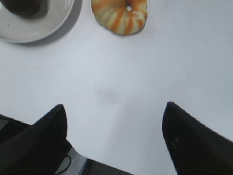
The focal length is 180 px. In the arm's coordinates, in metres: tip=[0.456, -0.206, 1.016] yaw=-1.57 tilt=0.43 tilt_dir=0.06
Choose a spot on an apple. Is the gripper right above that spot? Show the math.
Apple: at (24, 7)
Where the gripper would land: (116, 94)
Error right in the picture: about -0.153 m
Error up in the picture: about 0.147 m
Picture right, in the arm's axes = (cos(yaw), sin(yaw)) = (cos(-1.57), sin(-1.57)) = (0.001, -1.000)
Picture up, in the arm's axes = (-sin(yaw), cos(yaw)) = (1.000, 0.001)
Move = error right * picture right + error up * picture up = -0.153 * (0.001, -1.000) + 0.147 * (1.000, 0.001) = (0.147, 0.153) m
Target = tip + move = (0.456, -0.206) + (0.147, 0.153) = (0.603, -0.053) m
Distance to move = sqrt(0.147^2 + 0.153^2) = 0.212 m
Lined up (within 0.02 m)? 0.212 >= 0.02, so no
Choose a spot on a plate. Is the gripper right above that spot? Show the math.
Plate: at (43, 25)
Where the gripper would land: (116, 94)
Error right in the picture: about -0.134 m
Error up in the picture: about 0.127 m
Picture right, in the arm's axes = (cos(yaw), sin(yaw)) = (cos(-1.57), sin(-1.57)) = (0.001, -1.000)
Picture up, in the arm's axes = (-sin(yaw), cos(yaw)) = (1.000, 0.001)
Move = error right * picture right + error up * picture up = -0.134 * (0.001, -1.000) + 0.127 * (1.000, 0.001) = (0.127, 0.134) m
Target = tip + move = (0.456, -0.206) + (0.127, 0.134) = (0.583, -0.072) m
Distance to move = sqrt(0.127^2 + 0.134^2) = 0.185 m
Lined up (within 0.02 m)? 0.185 >= 0.02, so no
